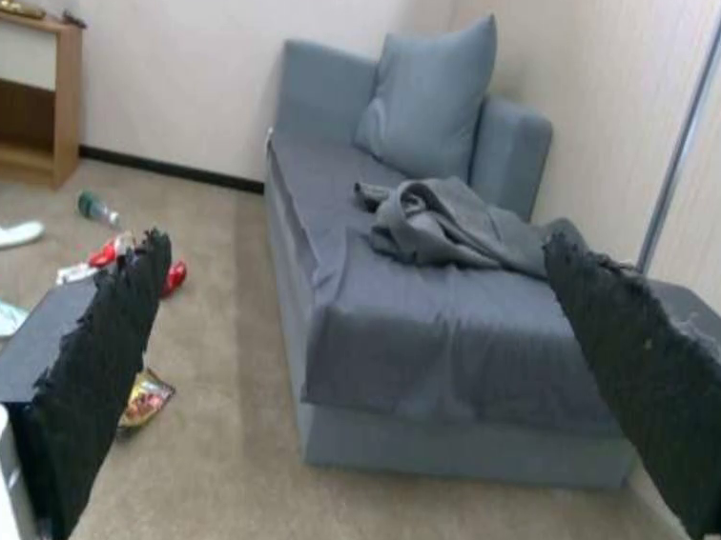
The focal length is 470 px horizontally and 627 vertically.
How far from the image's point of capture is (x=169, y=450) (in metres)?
0.841

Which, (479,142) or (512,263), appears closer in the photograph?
(512,263)

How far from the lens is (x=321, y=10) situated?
6.581 ft

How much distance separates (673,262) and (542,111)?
0.590 meters

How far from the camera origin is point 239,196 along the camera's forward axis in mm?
2092

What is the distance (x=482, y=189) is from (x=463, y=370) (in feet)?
2.637

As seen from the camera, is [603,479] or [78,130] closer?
[603,479]

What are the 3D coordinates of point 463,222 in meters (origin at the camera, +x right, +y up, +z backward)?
(0.242, 0.085, -1.111)

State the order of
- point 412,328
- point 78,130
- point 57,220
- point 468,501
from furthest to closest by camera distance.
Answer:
point 78,130 > point 57,220 > point 468,501 > point 412,328

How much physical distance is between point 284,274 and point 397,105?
2.668 ft

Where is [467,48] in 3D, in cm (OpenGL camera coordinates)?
(35.6, 55.8, -155.9)

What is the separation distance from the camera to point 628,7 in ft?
4.068

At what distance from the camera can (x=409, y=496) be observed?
0.936 meters

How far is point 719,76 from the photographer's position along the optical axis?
1015 millimetres

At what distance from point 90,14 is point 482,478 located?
6.257 ft

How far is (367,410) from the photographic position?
2.731ft

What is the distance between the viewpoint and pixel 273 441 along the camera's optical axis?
945 mm

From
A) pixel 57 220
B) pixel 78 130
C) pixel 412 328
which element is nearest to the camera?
pixel 412 328

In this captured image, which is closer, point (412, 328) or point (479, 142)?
point (412, 328)

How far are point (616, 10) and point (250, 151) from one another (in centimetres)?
145.8

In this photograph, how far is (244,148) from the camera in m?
2.088

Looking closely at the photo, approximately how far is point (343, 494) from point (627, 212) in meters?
0.868

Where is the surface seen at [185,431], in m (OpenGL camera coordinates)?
(-0.345, -0.240, -0.890)
